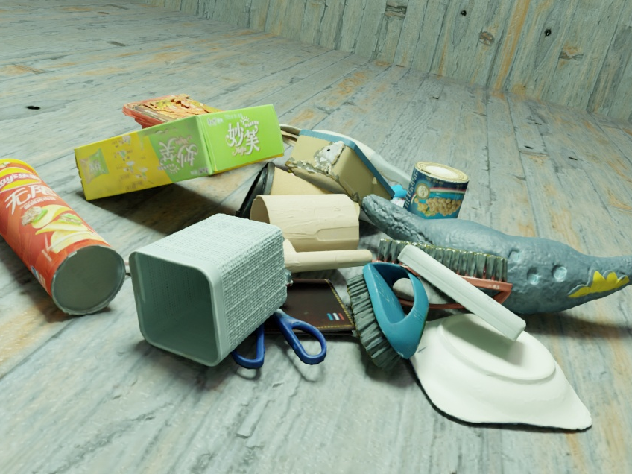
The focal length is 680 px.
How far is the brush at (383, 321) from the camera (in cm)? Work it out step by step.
Edges: (388, 262), (388, 368)
Real size across the view: about 10.2 cm
Size in pixels = 368 - 262 = 106 px
Distance = focal length * real size / size in pixels = 680 * 10.2 / 106 = 65.4 cm
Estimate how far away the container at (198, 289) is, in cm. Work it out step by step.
Edges: (132, 289), (286, 289)
Real size across the view: about 13.4 cm
Size in pixels = 286 - 132 = 154 px
Distance = focal length * real size / size in pixels = 680 * 13.4 / 154 = 59.2 cm
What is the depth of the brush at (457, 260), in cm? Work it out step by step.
Edges: (377, 259), (506, 280)
Real size across the view: about 14.0 cm
Size in pixels = sqrt((506 - 377)^2 + (280 - 259)^2) = 131 px
Distance = focal length * real size / size in pixels = 680 * 14.0 / 131 = 72.7 cm
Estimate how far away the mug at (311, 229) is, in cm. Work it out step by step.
Edges: (249, 218), (359, 211)
Real size across the view: about 12.1 cm
Size in pixels = sqrt((359 - 249)^2 + (218 - 211)^2) = 110 px
Distance = focal length * real size / size in pixels = 680 * 12.1 / 110 = 74.8 cm
